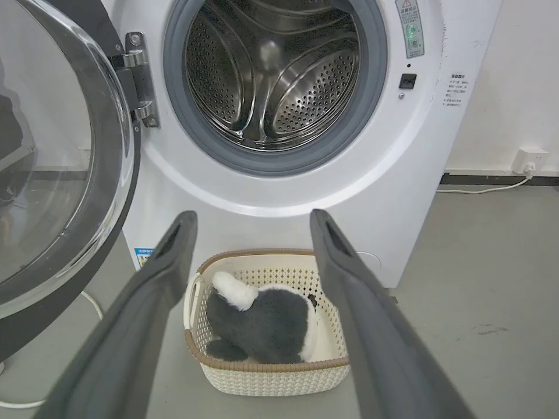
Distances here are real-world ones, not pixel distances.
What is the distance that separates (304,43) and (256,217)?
473 mm

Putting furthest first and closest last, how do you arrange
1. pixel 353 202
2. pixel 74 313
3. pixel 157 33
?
pixel 74 313, pixel 353 202, pixel 157 33

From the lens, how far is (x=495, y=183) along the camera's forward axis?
1.141m

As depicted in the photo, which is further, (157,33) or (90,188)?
(157,33)

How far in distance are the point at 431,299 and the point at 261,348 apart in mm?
444

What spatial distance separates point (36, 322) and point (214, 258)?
0.296 metres

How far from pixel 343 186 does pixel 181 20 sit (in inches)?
14.66

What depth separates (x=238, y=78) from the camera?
2.465ft

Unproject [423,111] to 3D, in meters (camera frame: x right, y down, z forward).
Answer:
(0.224, -0.153, 0.450)

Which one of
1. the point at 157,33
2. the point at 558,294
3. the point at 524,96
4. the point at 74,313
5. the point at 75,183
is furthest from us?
the point at 524,96

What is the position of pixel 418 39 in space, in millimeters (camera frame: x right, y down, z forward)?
(197, -241, 402)

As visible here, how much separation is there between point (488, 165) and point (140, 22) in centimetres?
123.9

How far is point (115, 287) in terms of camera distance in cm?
67.5

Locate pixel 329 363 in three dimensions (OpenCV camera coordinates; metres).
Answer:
(0.070, 0.220, 0.412)

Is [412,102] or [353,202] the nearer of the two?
[412,102]

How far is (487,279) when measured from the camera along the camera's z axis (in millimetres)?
758

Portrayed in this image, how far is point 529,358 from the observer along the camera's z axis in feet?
1.911

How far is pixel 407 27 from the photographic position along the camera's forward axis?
1.291 feet

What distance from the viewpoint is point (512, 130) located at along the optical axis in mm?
1031

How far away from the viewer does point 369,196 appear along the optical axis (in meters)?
0.529

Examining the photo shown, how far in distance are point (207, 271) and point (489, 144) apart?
110.2 cm

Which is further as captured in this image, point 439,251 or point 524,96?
point 524,96

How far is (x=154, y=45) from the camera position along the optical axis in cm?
39.6
